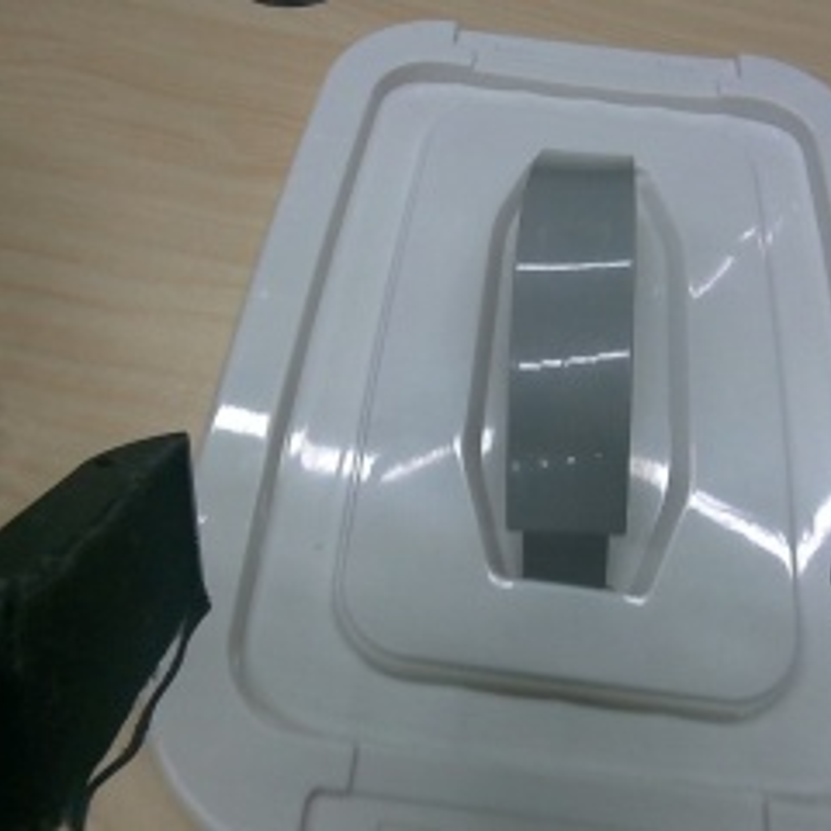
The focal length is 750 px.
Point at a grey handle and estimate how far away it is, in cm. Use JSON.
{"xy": [569, 372], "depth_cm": 14.8}
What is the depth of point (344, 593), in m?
0.17
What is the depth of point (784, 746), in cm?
15.3
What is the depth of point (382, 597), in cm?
16.9
